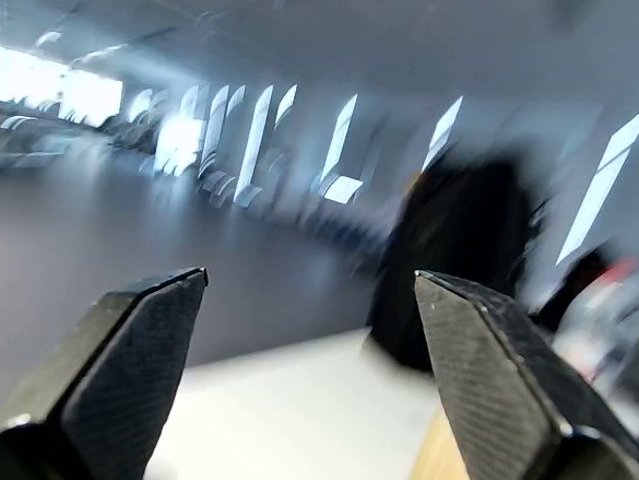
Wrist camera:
Question: What's the z-distance of the surface at [157, 289] from the camera in metres? Number only.
Answer: 0.073

Question: The surface at [495, 326] and the surface at [197, 288]: which one is nearer to the camera?
Answer: surface at [495, 326]

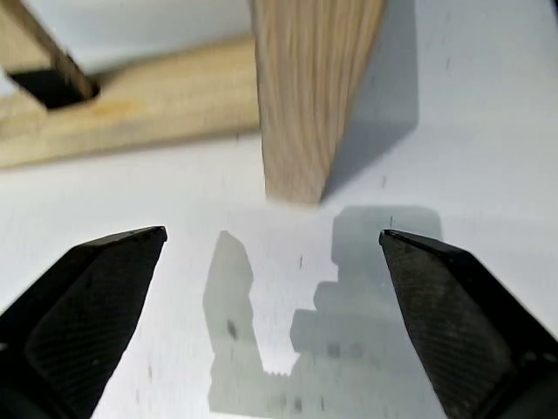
Question: What's the z-distance of the surface at [211, 328] from the camera in metres? Number only.
Answer: 0.122

